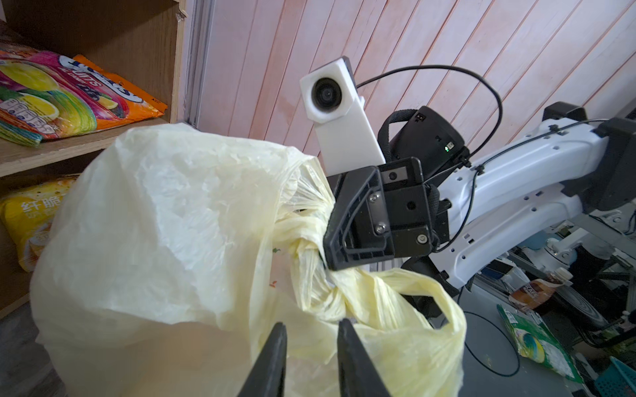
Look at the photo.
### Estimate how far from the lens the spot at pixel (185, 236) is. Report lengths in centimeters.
About 10.2 cm.

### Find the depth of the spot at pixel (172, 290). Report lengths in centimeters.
I'd say 9.9 cm.

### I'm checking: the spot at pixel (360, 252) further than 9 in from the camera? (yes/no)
No.

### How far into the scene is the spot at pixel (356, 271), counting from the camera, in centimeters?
About 12.9 cm.

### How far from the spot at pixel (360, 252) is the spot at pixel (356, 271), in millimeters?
They're about 11 mm apart.

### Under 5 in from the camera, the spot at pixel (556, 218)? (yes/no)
No.

